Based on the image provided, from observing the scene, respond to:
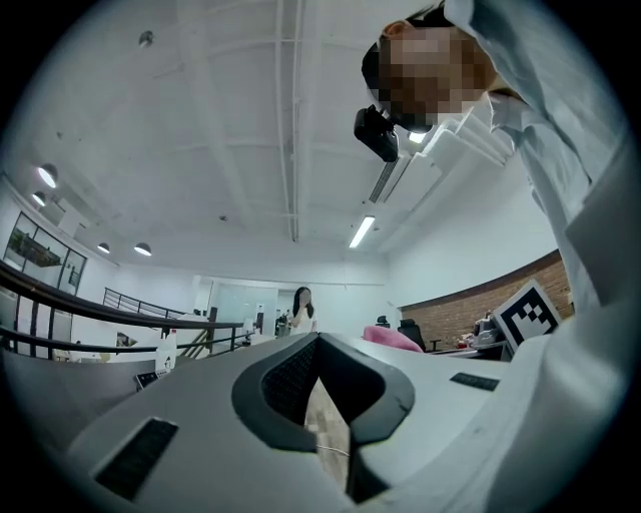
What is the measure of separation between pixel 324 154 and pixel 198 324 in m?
2.78

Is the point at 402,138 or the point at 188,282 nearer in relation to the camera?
the point at 402,138

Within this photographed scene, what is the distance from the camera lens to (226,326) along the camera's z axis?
5.697 feet

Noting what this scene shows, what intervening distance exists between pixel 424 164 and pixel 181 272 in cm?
620.9

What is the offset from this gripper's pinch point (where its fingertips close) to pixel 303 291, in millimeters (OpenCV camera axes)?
(-217, 391, 1803)

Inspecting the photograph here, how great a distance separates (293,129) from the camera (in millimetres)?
1583

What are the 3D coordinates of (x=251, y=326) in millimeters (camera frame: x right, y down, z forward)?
(-1026, 1045, 2043)

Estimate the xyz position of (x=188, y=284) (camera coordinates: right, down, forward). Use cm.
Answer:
(-406.3, 84.7, 377.1)

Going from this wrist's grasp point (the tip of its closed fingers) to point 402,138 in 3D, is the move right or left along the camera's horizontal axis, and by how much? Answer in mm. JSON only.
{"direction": "right", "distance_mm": 1150}

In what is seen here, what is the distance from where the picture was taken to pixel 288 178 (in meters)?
2.50

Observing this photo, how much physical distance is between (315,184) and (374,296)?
330.2 cm

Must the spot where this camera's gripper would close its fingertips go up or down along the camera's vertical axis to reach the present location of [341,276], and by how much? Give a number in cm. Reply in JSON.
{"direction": "down", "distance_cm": 48.4}

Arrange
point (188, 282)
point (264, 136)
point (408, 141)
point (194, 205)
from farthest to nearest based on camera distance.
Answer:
point (188, 282) → point (194, 205) → point (264, 136) → point (408, 141)

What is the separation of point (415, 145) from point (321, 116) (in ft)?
4.35

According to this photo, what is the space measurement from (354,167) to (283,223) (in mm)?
2270

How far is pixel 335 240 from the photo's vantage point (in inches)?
173.74

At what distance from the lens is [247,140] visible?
1908mm

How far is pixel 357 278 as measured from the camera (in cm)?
418.5

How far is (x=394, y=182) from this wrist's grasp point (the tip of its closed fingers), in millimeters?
2264

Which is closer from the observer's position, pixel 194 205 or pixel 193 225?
pixel 194 205

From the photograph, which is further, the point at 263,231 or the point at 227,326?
the point at 263,231

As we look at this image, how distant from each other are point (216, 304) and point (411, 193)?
6.61 m

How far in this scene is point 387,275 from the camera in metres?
4.32

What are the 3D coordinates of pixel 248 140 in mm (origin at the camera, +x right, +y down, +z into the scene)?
(-1125, -1835, 1908)

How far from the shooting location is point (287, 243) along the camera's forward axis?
13.943ft

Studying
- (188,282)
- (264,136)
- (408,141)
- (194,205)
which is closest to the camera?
(408,141)

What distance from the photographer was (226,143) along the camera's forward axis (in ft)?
6.23
